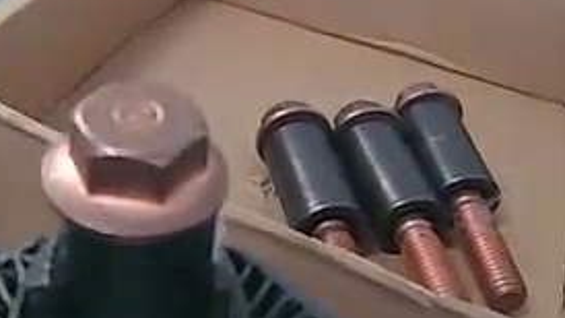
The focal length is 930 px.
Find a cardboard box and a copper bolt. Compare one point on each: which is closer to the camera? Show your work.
Cardboard box: pixel (236, 3), depth ≈ 42.4 cm
Copper bolt: pixel (491, 261), depth ≈ 28.2 cm
Depths: 28.2 < 42.4
Closer: copper bolt
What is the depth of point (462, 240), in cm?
29.6
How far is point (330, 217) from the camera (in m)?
0.287
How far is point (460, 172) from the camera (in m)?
0.306
